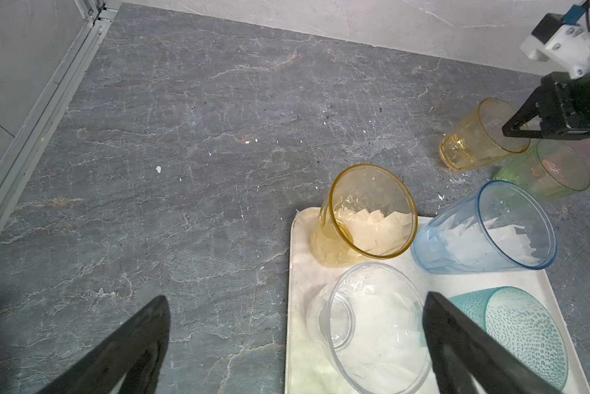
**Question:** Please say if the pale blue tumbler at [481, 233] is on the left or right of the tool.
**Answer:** right

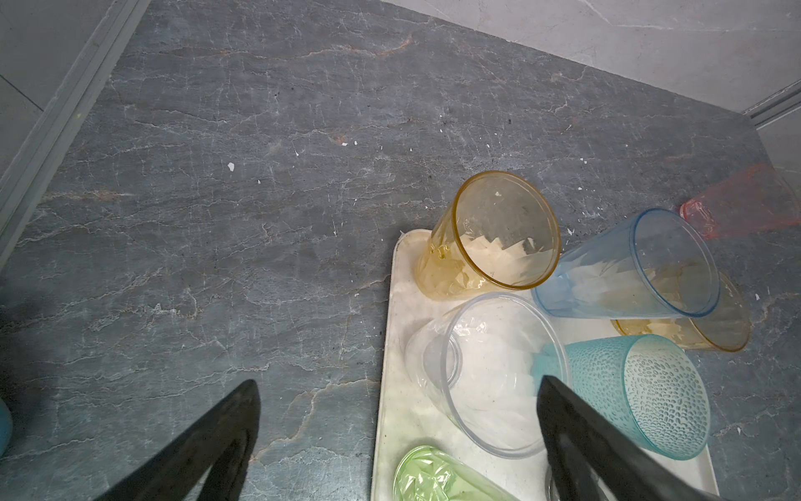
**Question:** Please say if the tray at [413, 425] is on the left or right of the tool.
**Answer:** right

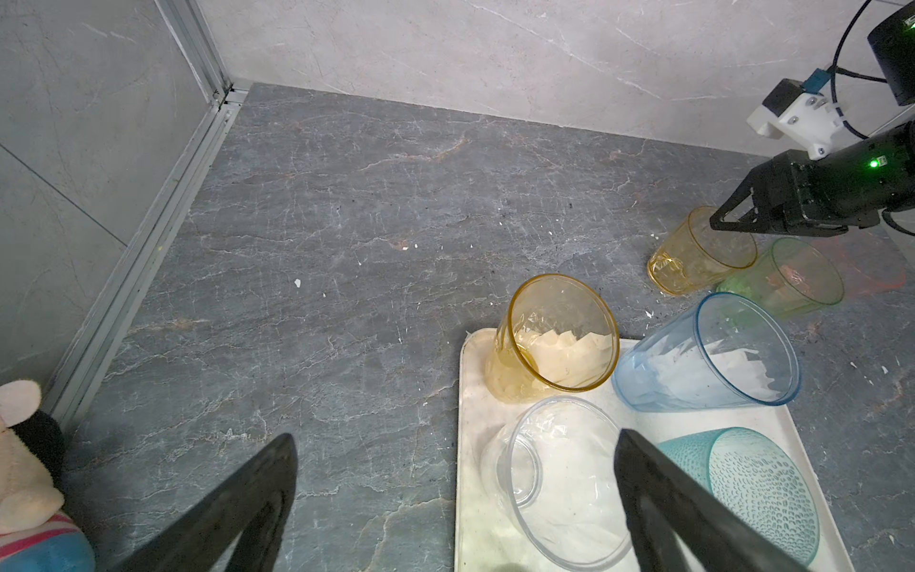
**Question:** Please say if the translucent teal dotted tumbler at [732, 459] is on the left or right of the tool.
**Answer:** right

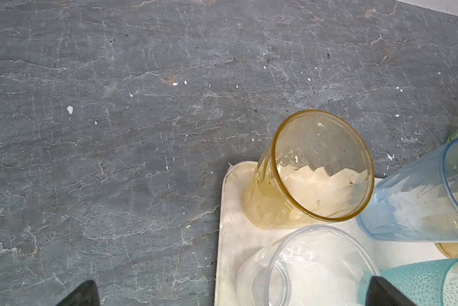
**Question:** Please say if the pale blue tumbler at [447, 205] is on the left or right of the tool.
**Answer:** right

